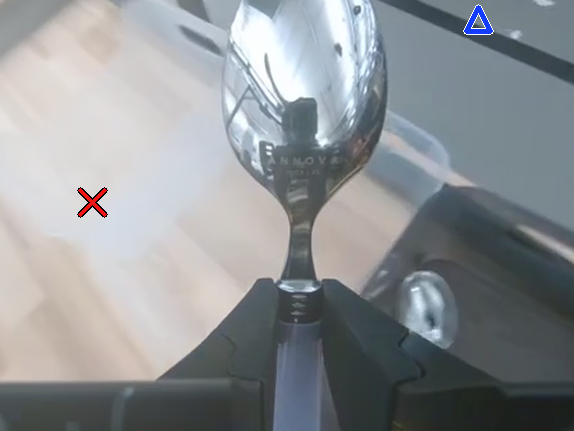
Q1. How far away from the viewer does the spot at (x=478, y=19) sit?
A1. approximately 146.8 centimeters

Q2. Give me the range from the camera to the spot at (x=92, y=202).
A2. approximately 36.6 centimeters

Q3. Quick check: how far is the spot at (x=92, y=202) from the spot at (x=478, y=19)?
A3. approximately 152.8 centimeters

